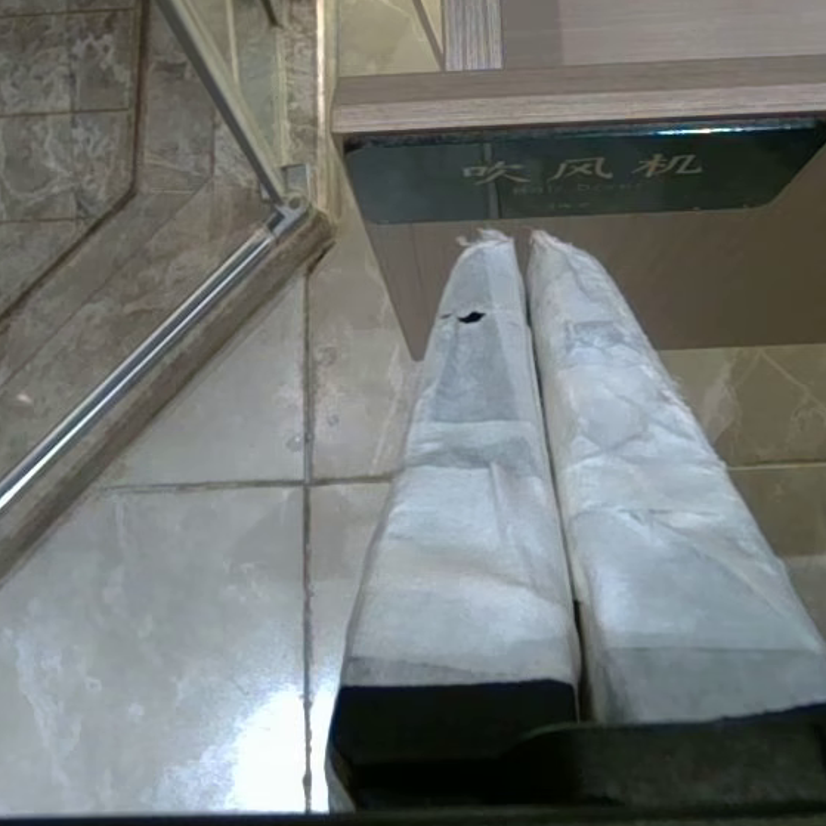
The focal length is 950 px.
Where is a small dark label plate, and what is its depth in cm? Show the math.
Pixel: (681, 166)
Edges: (351, 183), (809, 159)
Apparent span = sqrt((809 - 351)^2 + (183 - 159)^2) = 459 px
Real span ≈ 10.0 cm
Distance = focal length * real span / apparent span = 950 * 10.0 / 459 = 20.7 cm
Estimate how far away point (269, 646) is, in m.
0.563
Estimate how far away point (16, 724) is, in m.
0.555
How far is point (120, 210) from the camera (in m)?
0.615
